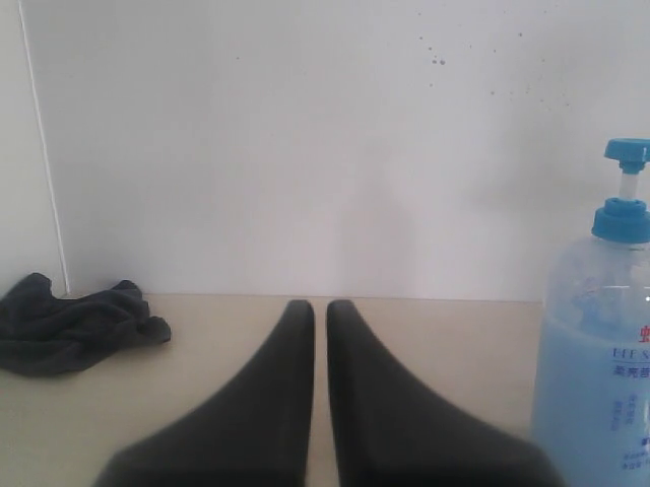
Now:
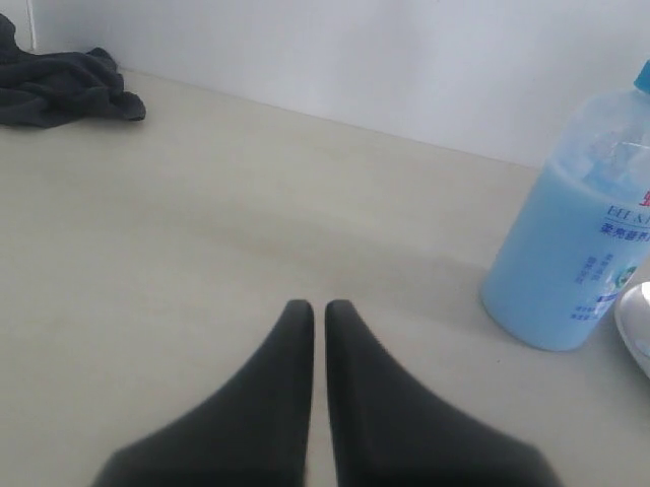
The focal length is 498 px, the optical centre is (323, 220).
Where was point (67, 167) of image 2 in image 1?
[103, 407]
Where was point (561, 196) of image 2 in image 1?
[565, 346]
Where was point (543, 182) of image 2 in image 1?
[546, 333]
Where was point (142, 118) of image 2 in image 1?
[169, 339]
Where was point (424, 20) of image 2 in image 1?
[403, 196]
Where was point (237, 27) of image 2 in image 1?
[243, 237]
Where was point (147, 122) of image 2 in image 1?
[174, 341]
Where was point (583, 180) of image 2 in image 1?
[579, 328]
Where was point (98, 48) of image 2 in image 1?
[123, 280]
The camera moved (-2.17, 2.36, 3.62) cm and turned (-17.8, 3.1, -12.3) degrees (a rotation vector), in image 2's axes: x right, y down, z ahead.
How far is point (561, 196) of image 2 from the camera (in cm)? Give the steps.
Match in image 1: (565, 346)
Lens distortion: small
With the camera's turn undone = (565, 346) rotated by (17.8, -3.1, 12.3) degrees = (509, 231)
Shift in x = 509 - 561 = -52 px
Pixels from centre = 509 - 323 = 186 px
Depth = (focal length * move right - pixels from centre * move ahead) / shift = (498 * (-2.17) - 186 * 3.62) / (-52) = (-1080.66 - 673.32) / (-52) = -1753.98 / (-52) = 33.7 cm
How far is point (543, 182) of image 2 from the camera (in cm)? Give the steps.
Match in image 1: (546, 333)
Lens distortion: small
With the camera's turn undone = (546, 333) rotated by (17.8, -3.1, 12.3) degrees = (496, 216)
Shift in x = 496 - 543 = -47 px
Pixels from centre = 496 - 323 = 173 px
Depth = (focal length * move right - pixels from centre * move ahead) / shift = (498 * (-2.17) - 173 * 3.62) / (-47) = (-1080.66 - 626.26) / (-47) = -1706.92 / (-47) = 36.3 cm
